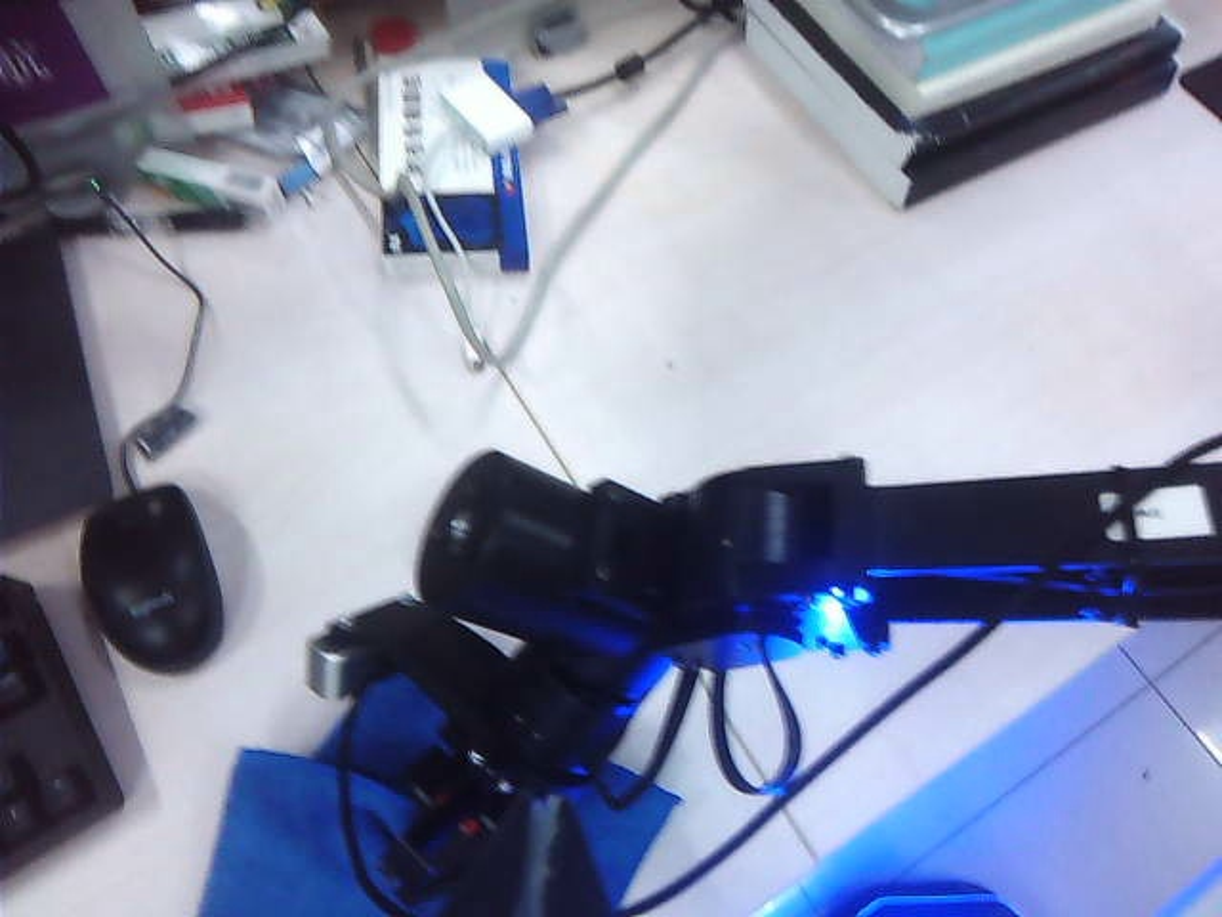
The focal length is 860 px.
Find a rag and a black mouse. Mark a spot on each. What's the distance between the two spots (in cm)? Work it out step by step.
Rag: at (287, 839), depth ≈ 41.1 cm
Black mouse: at (147, 575), depth ≈ 45.4 cm
Difference in the image plane ≈ 14.8 cm
Depth difference = 45.4 − 41.1 = 4.3 cm
Total distance = √(difference in the image plane² + depth difference²) = √(14.8² + 4.3²) = 15.4 cm
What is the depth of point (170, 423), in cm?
52.5
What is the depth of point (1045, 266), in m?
0.637
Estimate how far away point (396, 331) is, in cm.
57.3
